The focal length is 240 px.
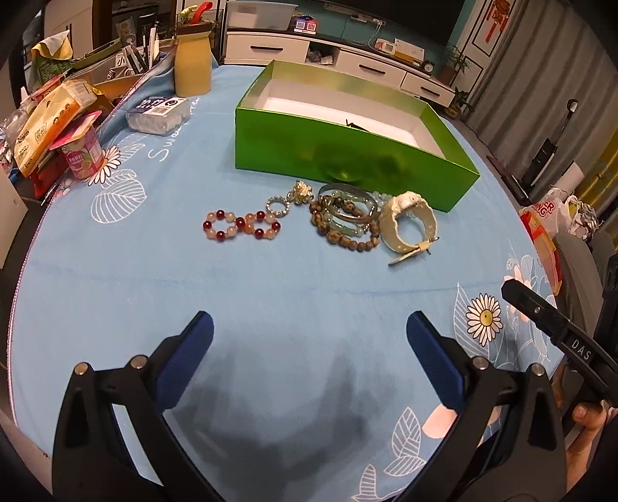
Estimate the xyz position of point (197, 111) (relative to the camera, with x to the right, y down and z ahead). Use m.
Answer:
(-0.170, -0.203, 0.292)

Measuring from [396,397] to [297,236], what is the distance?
0.161m

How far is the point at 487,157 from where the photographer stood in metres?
1.699

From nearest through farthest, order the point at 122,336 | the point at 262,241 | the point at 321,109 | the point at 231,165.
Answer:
the point at 122,336 < the point at 262,241 < the point at 231,165 < the point at 321,109

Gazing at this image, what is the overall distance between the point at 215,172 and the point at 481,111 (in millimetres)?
2966

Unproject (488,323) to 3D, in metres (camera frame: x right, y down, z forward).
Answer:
(0.204, 0.089, 0.201)

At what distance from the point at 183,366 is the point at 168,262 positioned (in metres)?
0.119

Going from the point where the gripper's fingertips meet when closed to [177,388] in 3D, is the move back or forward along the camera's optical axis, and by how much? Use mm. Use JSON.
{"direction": "back", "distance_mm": 64}

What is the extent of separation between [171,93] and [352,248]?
0.409 meters

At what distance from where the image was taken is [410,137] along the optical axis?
377 mm

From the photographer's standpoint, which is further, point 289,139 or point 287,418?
point 289,139

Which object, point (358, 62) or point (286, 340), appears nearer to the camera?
point (286, 340)

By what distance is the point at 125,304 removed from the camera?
140 mm

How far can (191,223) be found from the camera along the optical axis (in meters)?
0.191

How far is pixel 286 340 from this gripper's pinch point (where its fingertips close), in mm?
46

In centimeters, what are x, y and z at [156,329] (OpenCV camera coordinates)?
(-11.1, 6.2, 13.8)

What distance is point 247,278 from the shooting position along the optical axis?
177 mm

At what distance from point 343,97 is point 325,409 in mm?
420

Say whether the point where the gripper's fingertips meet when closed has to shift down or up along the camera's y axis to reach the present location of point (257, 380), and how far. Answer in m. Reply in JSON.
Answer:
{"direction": "down", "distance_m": 0.057}

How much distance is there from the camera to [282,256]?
0.194 metres

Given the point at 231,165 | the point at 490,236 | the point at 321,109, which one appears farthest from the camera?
the point at 321,109

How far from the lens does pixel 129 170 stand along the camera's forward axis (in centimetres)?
20.7

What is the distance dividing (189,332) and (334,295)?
0.401 feet

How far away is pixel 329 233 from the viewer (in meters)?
0.210

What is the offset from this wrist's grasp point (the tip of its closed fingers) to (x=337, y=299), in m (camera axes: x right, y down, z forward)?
(0.022, 0.009, 0.054)

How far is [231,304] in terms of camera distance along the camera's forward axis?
16.4 centimetres

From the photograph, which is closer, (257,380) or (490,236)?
(257,380)
